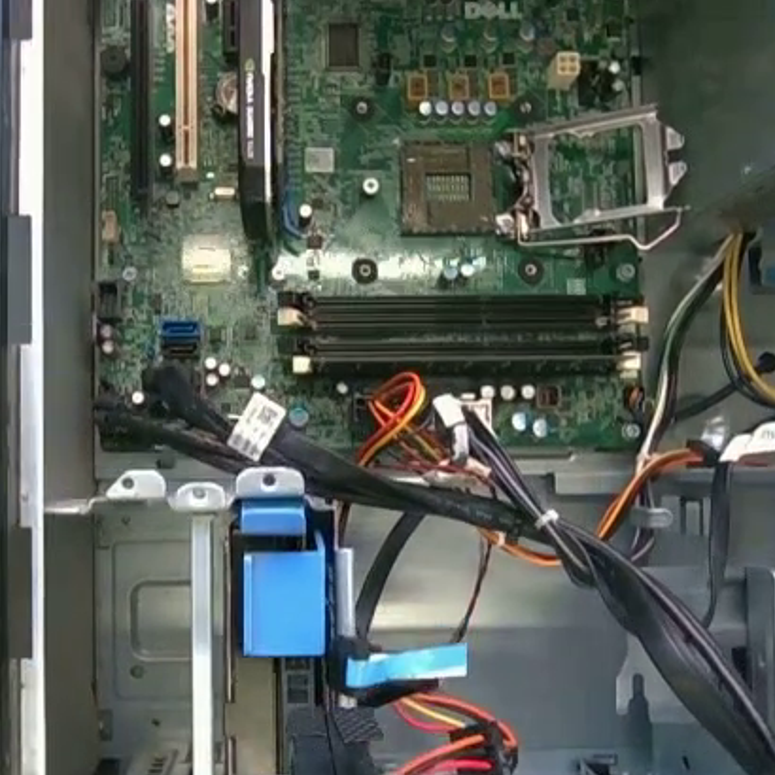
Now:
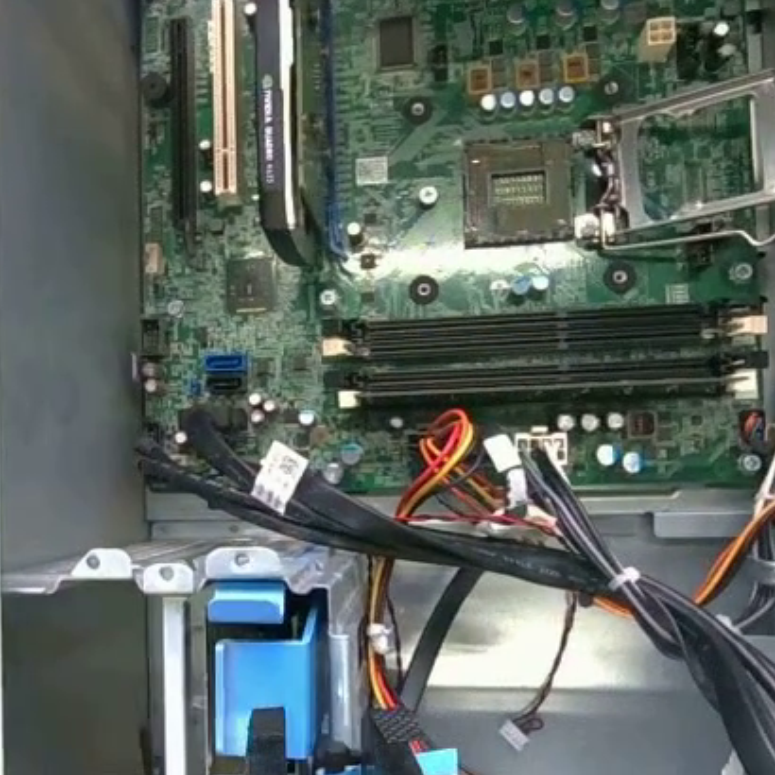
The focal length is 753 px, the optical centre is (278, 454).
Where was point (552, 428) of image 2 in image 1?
[478, 396]
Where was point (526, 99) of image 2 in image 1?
[457, 109]
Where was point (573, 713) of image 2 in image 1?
[487, 645]
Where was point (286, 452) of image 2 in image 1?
[265, 403]
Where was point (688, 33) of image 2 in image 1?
[589, 67]
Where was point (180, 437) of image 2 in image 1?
[137, 397]
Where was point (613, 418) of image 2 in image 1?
[526, 390]
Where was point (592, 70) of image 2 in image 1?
[511, 90]
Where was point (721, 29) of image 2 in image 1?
[614, 67]
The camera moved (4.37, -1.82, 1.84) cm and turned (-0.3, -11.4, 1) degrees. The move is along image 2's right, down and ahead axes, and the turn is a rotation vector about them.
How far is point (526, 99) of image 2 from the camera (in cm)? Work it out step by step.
Same point in image 1: (457, 109)
Lens distortion: small
Without the rotation = (457, 109) rotated by (0.3, 11.4, -1) degrees = (619, 75)
Shift in x = 619 - 526 = 93 px
Pixels from centre = 619 - 278 = 341 px
Depth = (focal length × move right - pixels from centre × move ahead) / shift = (753 × 4.37 - 341 × 1.84) / 93 = (3290.61 - 627.44) / 93 = 2663.17 / 93 = 28.6 cm
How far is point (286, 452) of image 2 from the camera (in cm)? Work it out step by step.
Same point in image 1: (265, 403)
Lens distortion: small
Without the rotation = (265, 403) rotated by (0.3, 11.4, -1) degrees = (415, 397)
Shift in x = 415 - 286 = 129 px
Pixels from centre = 415 - 278 = 137 px
Depth = (focal length × move right - pixels from centre × move ahead) / shift = (753 × 4.37 - 137 × 1.84) / 129 = (3290.61 - 252.08) / 129 = 3038.53 / 129 = 23.6 cm
